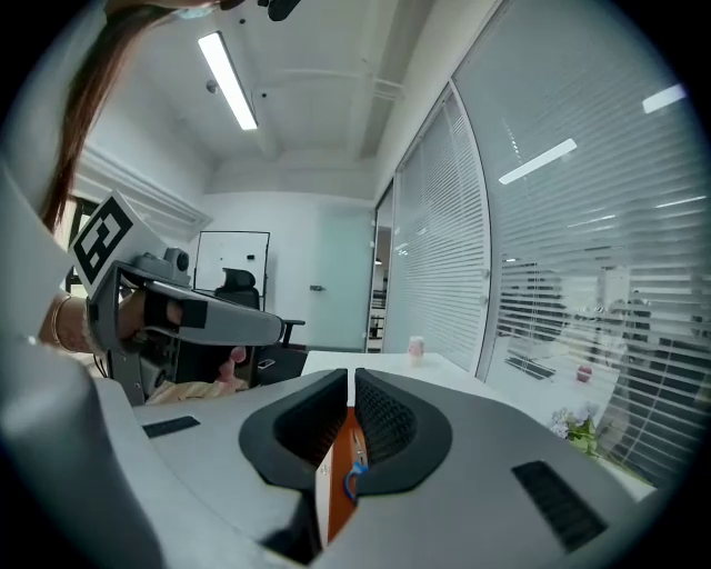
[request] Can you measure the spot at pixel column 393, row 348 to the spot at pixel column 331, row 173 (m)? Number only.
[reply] 2.64
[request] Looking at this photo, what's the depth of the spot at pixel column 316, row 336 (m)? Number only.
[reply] 2.36
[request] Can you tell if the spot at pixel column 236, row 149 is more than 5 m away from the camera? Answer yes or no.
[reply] no
